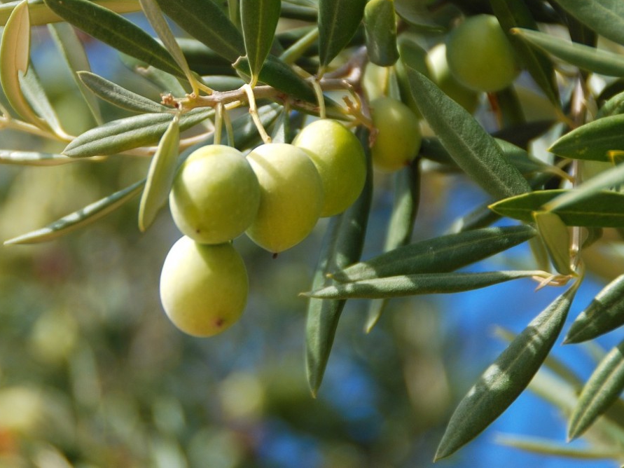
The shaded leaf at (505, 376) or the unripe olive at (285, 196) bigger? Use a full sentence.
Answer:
In the comparison of the shaded leaf at (505, 376) and the unripe olive at (285, 196), the larger is the shaded leaf.
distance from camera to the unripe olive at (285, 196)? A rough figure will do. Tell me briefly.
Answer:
The unripe olive at (285, 196) sits 250 mm from the camera.
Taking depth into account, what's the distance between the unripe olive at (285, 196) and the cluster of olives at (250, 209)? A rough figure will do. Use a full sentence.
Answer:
The unripe olive at (285, 196) and the cluster of olives at (250, 209) sit about 7 mm from each other.
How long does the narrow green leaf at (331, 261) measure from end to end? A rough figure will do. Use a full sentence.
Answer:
Measured along its longest side, the narrow green leaf at (331, 261) is about 61 mm.
